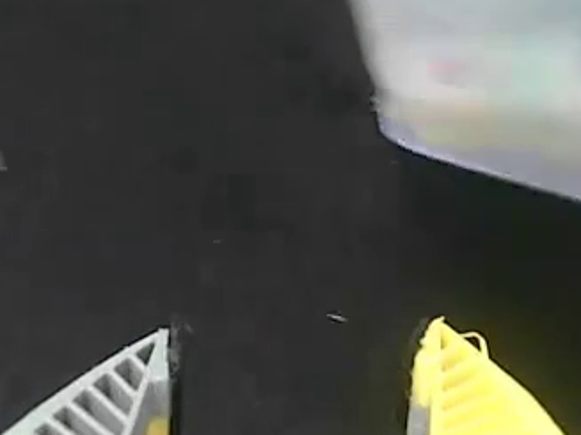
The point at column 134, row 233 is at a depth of 0.29 m.
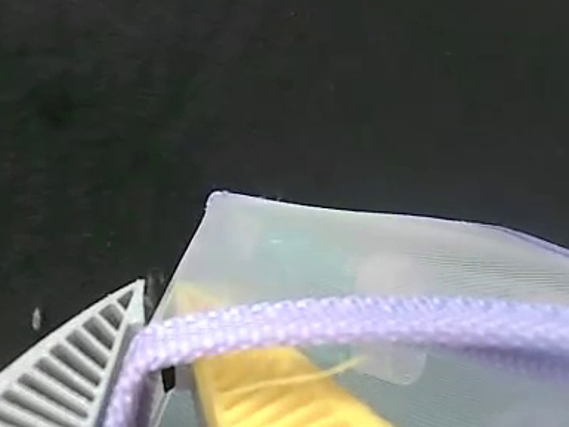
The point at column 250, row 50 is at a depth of 0.31 m.
